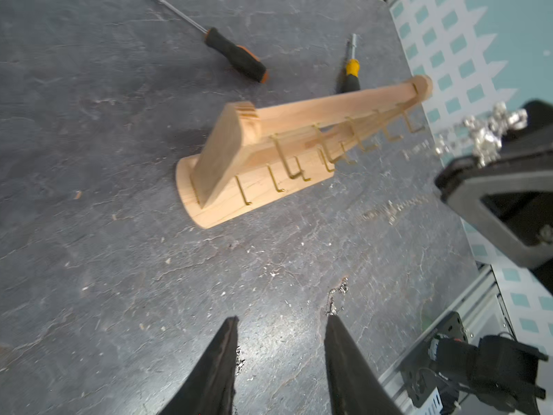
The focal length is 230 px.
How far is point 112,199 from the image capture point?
25.7 cm

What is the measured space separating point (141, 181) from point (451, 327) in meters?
0.602

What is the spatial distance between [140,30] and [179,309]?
0.333 metres

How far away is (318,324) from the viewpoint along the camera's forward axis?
1.133 ft

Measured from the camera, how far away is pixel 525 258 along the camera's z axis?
122 millimetres

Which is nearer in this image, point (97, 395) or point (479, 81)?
point (97, 395)

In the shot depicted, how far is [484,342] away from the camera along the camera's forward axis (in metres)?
0.367

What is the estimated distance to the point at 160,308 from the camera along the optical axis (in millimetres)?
260

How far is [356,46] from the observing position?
510 mm

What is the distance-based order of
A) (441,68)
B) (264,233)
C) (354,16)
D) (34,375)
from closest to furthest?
(34,375)
(264,233)
(354,16)
(441,68)

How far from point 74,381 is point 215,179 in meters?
0.220

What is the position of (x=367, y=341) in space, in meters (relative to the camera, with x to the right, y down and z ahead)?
(0.149, 0.203, 0.380)

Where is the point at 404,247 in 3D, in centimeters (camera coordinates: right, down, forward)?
(25.7, 7.5, 46.2)

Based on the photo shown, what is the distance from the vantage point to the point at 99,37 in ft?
0.909

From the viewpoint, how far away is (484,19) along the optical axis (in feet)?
1.641

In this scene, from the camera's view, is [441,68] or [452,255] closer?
[452,255]

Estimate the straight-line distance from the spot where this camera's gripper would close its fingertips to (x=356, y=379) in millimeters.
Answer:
38

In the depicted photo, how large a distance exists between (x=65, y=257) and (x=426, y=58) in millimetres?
843

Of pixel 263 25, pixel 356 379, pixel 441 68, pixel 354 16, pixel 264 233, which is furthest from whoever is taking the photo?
pixel 441 68

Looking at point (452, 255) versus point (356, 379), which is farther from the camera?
point (452, 255)

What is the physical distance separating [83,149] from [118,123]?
4.5 centimetres

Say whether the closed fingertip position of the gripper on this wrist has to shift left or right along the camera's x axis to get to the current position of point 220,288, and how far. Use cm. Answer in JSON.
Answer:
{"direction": "left", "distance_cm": 7.1}

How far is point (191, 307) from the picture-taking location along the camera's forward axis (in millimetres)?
274

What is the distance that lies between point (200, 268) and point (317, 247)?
179 mm

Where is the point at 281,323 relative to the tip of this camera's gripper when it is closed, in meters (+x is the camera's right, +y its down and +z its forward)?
(0.006, 0.100, 0.224)

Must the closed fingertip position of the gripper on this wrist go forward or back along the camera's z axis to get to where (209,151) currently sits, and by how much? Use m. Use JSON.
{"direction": "forward", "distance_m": 0.089}

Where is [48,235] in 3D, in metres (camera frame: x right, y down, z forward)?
(-0.221, 0.025, 0.229)
